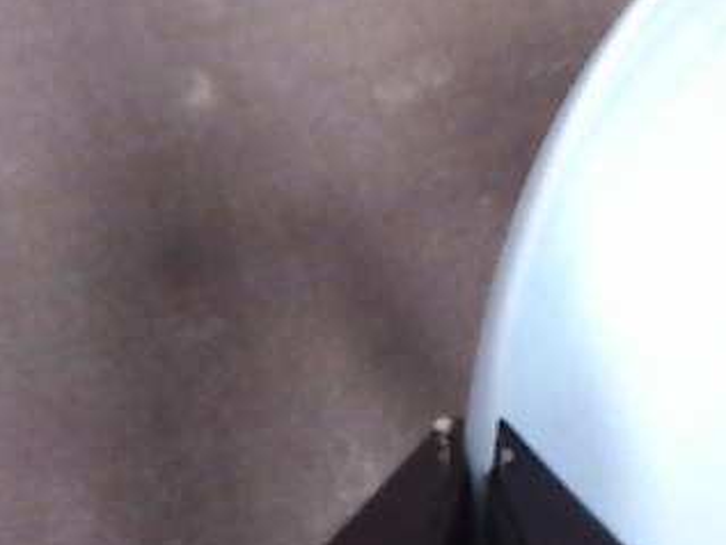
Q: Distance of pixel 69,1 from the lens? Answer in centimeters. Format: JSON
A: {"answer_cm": 40.3}
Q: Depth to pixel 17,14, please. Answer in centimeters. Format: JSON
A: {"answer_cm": 40.0}
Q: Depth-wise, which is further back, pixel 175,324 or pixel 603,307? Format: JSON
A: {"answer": "pixel 175,324"}
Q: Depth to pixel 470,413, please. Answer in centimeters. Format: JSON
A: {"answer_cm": 12.5}
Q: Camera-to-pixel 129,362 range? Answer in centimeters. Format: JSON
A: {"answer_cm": 35.3}
